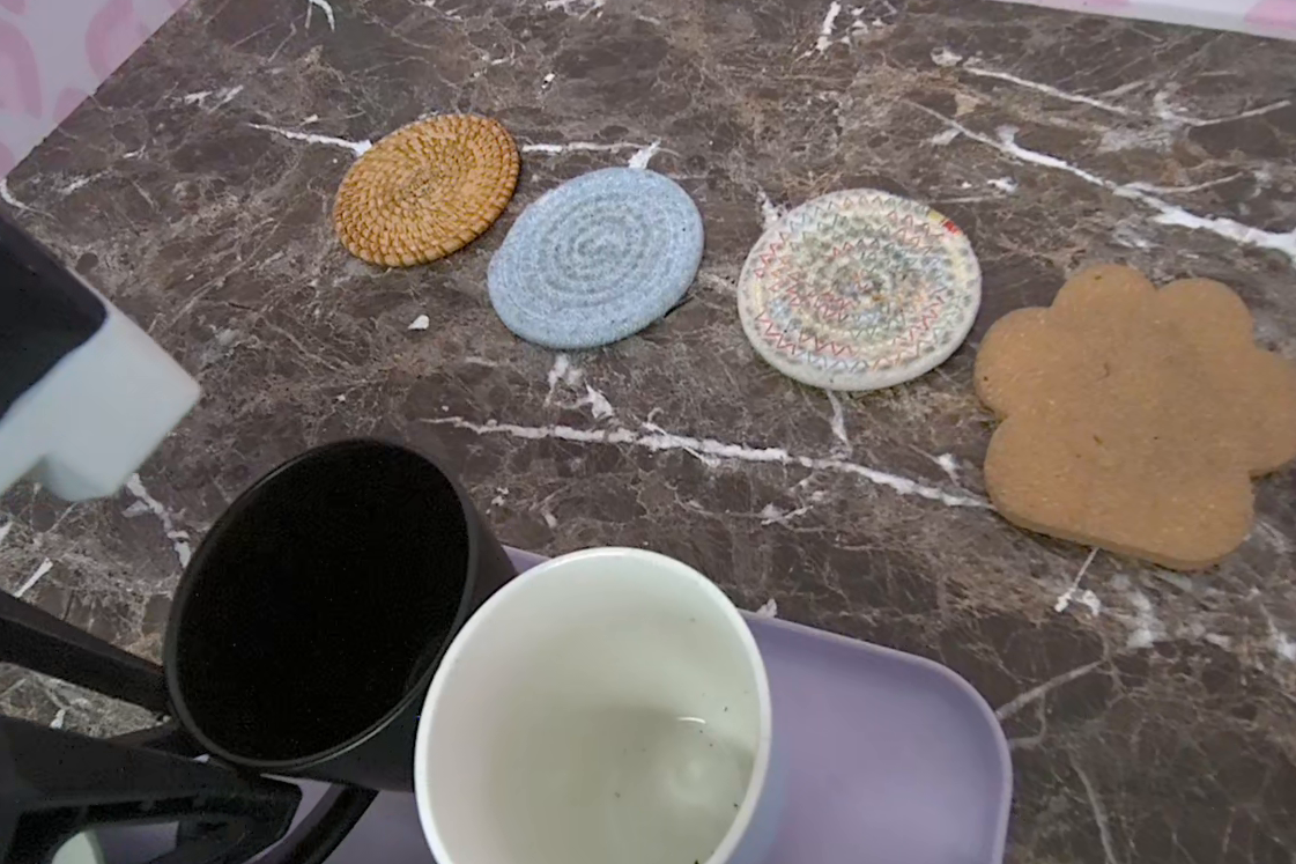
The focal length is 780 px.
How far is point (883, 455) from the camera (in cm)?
31.3
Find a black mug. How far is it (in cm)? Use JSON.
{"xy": [343, 569], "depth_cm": 25.0}
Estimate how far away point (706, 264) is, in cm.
37.4
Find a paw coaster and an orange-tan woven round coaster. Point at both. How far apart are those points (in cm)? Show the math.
Paw coaster: at (1138, 396), depth ≈ 29.7 cm
Orange-tan woven round coaster: at (429, 187), depth ≈ 42.6 cm
Gap across the image ≈ 34.1 cm
Depth gap = 42.6 − 29.7 = 12.9 cm
Distance = √(gap across the image² + depth gap²) = √(34.1² + 12.9²) = 36.5 cm
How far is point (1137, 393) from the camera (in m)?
0.298
